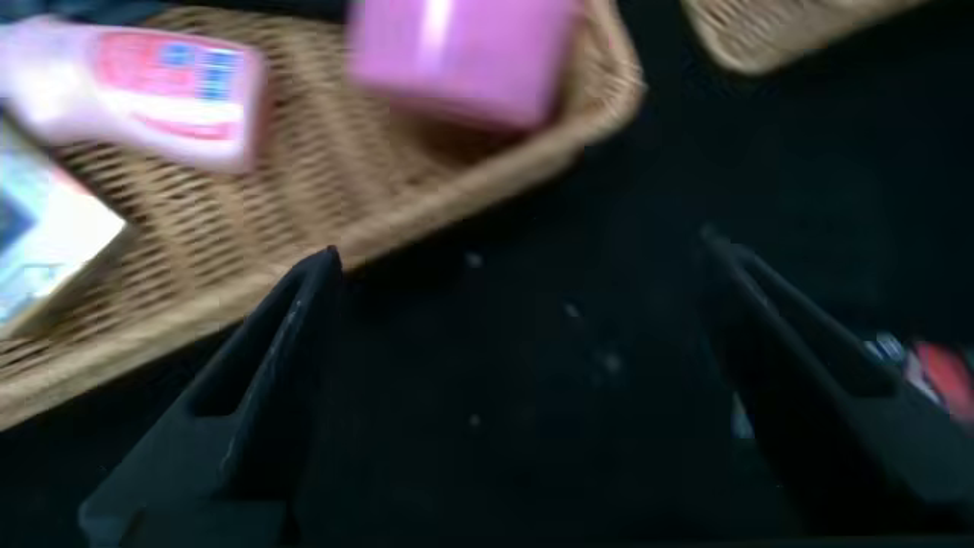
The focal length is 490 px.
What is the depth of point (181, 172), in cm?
22.2
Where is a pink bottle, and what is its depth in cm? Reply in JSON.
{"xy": [461, 58], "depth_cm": 17.9}
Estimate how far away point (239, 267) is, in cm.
22.3
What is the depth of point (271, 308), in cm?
9.6
